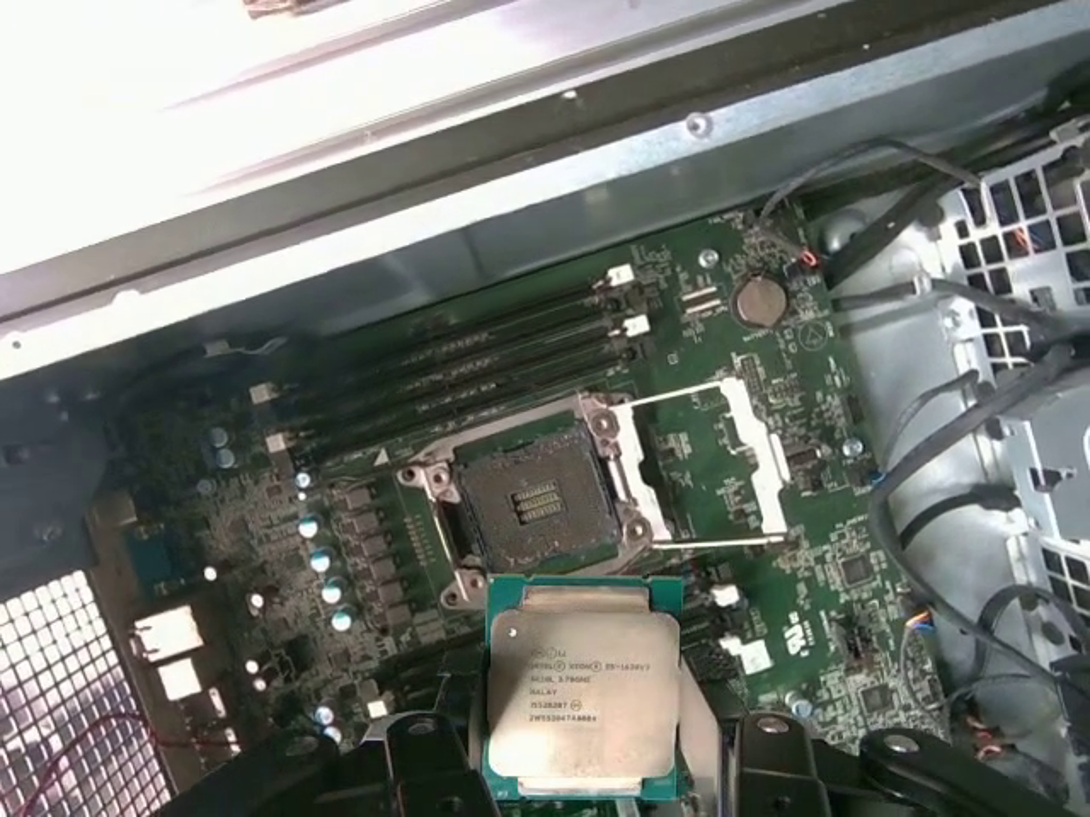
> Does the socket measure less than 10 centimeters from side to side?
Yes
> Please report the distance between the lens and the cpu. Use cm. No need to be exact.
15 centimeters
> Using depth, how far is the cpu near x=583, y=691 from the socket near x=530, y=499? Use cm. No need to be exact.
14 centimeters
